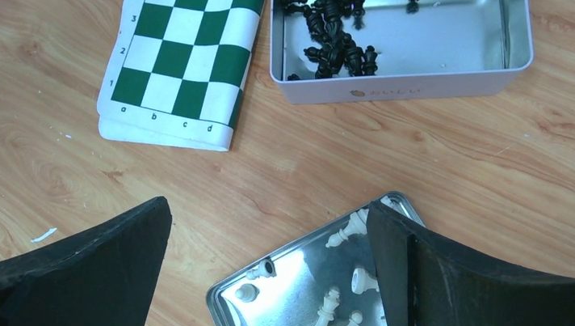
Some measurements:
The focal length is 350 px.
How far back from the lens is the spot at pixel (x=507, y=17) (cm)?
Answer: 28cm.
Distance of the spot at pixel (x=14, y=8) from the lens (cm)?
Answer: 41cm.
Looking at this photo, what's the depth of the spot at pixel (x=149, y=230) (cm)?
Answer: 12cm.
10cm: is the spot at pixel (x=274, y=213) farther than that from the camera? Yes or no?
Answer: Yes.
